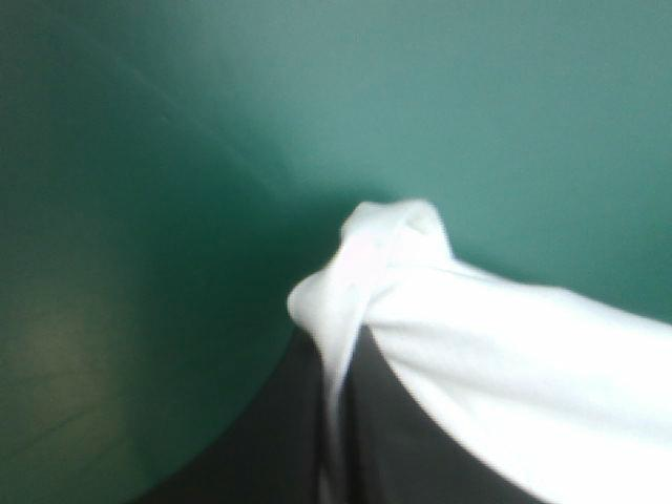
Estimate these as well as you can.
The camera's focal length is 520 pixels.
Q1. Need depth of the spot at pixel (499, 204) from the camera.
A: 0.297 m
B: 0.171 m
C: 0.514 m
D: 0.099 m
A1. B

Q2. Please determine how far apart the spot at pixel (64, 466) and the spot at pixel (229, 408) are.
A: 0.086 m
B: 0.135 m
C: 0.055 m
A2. C

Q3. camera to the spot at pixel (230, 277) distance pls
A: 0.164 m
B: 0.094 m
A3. A

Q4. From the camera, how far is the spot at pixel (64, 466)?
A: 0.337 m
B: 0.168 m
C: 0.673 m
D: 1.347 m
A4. B

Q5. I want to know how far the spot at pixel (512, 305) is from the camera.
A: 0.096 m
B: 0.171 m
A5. B

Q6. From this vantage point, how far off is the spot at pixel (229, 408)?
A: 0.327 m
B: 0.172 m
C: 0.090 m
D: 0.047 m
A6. B

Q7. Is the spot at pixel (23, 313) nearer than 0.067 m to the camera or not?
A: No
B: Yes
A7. A

